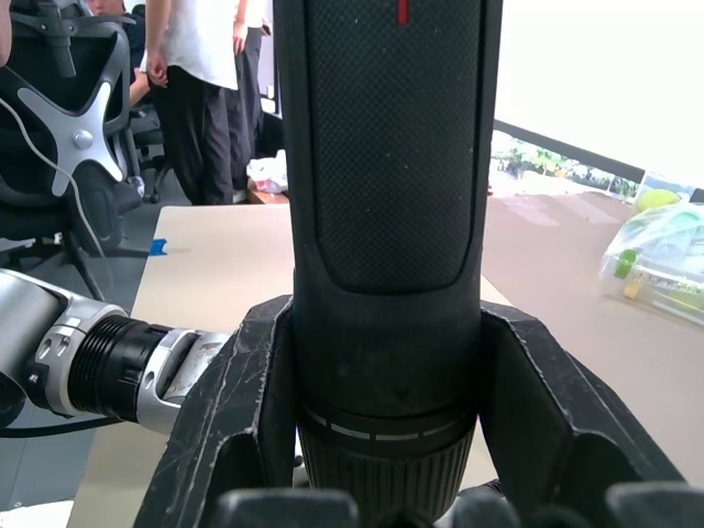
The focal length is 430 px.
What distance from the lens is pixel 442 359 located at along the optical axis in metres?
0.073

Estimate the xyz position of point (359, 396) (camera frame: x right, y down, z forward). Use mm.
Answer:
(1, 23, 74)

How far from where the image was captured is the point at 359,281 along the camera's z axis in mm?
67

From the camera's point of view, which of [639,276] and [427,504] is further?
[639,276]

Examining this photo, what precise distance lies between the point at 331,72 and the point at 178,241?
0.506 meters

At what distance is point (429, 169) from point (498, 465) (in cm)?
5.6

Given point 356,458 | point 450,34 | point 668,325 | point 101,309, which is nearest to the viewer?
point 450,34

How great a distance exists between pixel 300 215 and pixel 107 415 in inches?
9.34

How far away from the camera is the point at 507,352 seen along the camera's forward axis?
2.89 inches

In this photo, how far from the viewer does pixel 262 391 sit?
6.2 centimetres

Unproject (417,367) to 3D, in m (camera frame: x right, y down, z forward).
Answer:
(0.011, 0.018, 0.072)

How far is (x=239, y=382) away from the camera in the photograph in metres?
0.064

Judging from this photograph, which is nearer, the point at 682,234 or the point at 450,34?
the point at 450,34

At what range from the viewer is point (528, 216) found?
0.709 metres

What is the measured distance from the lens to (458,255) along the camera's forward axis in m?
0.068

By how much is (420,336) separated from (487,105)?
0.036 m

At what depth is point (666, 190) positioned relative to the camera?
2.207 ft

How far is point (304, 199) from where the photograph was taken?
66 millimetres

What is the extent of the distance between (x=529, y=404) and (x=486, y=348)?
1.7 cm

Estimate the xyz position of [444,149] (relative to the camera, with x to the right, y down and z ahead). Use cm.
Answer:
(1.3, -1.6, 6.2)

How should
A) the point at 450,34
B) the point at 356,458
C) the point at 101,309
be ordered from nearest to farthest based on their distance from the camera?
1. the point at 450,34
2. the point at 356,458
3. the point at 101,309
